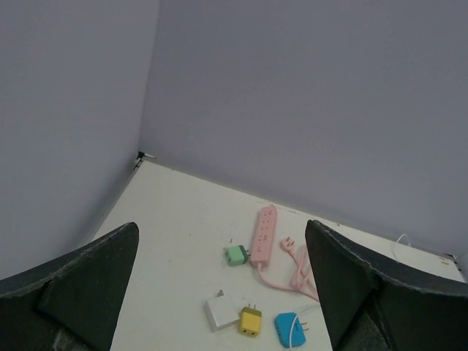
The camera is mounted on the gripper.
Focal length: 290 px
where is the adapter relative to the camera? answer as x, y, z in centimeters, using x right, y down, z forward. -0.4, 18.5, 68.4
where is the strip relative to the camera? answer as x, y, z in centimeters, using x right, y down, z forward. 6.9, 14.9, 75.1
